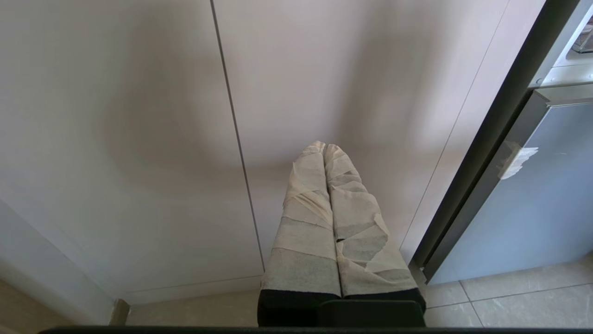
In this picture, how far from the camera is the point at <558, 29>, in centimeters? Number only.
51.2

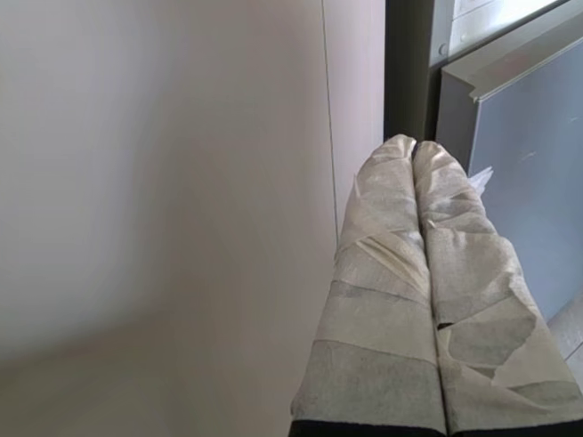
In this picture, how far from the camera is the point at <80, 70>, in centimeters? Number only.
36.0

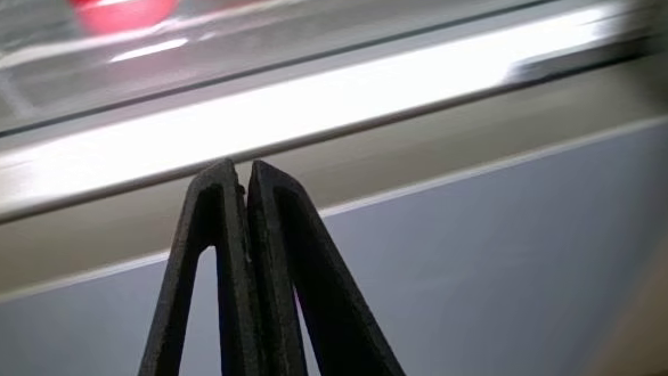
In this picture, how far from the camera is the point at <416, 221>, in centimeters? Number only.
55.0

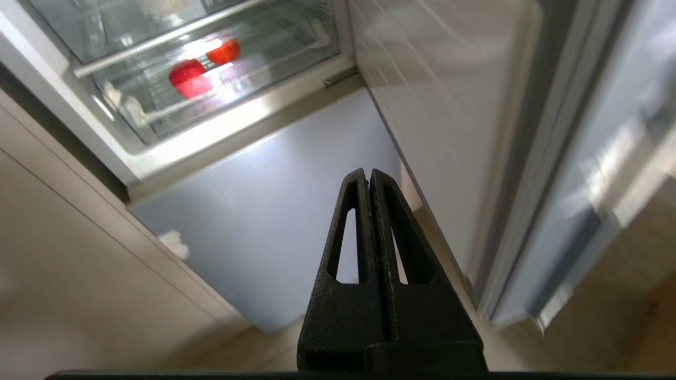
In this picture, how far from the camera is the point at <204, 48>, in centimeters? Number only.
66.0

